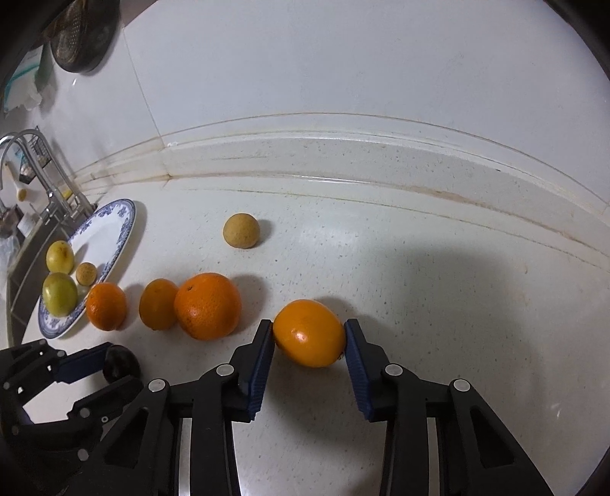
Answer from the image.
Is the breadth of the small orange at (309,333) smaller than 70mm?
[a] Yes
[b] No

[a]

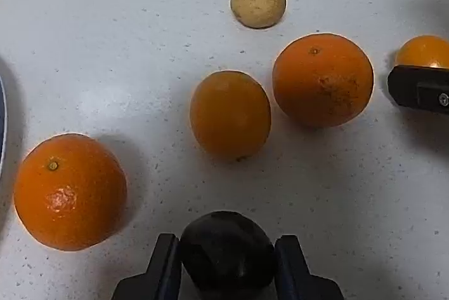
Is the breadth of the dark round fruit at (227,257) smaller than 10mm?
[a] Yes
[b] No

[b]

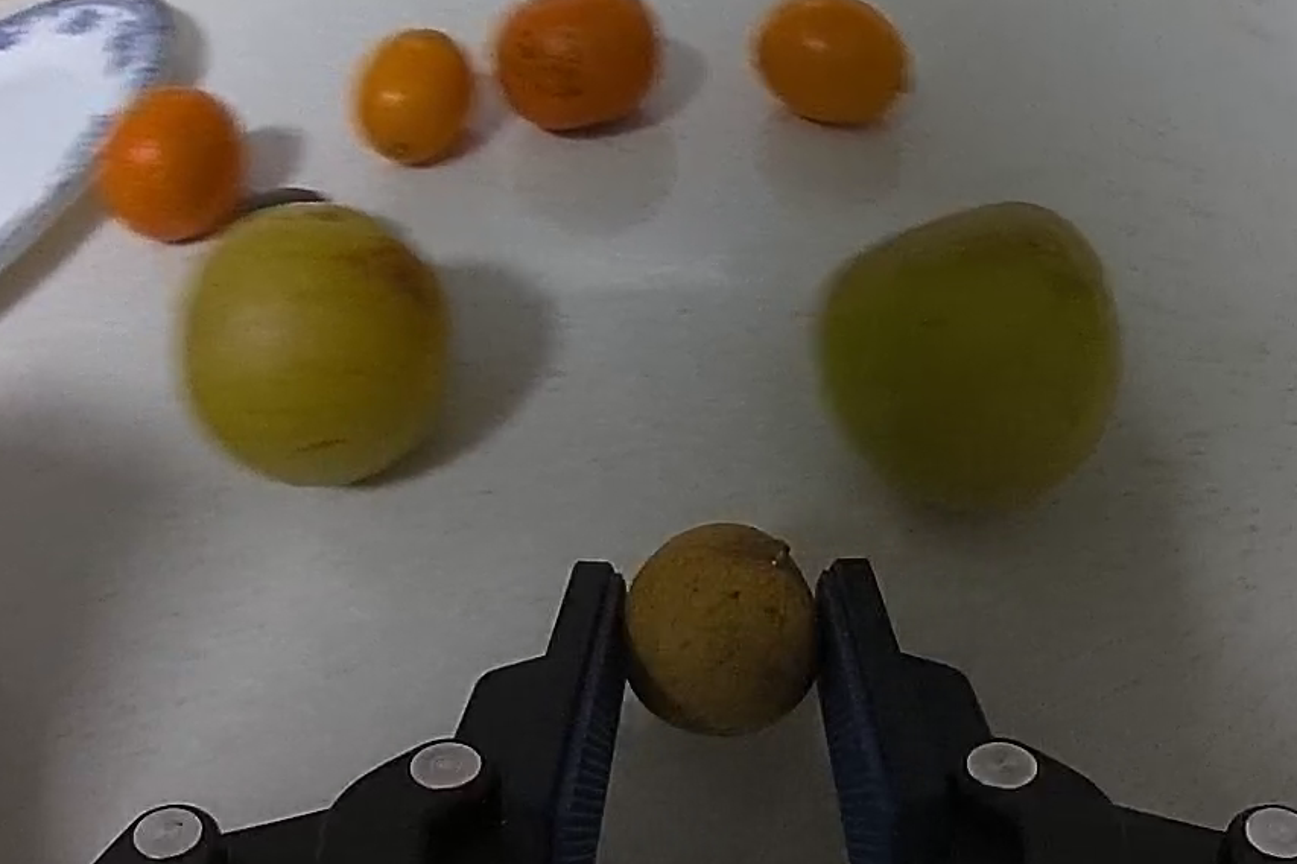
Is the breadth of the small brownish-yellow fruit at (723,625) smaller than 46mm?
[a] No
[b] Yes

[b]

